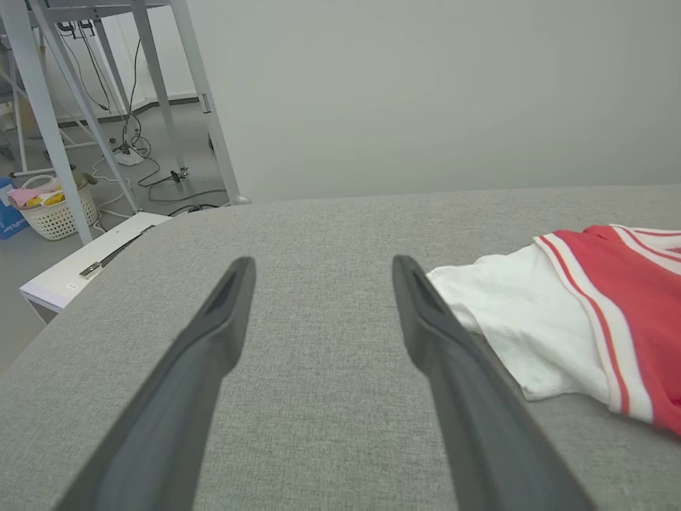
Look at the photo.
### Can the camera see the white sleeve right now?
Yes

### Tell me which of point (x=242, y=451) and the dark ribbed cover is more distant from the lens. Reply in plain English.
I can't spot any dark ribbed cover.

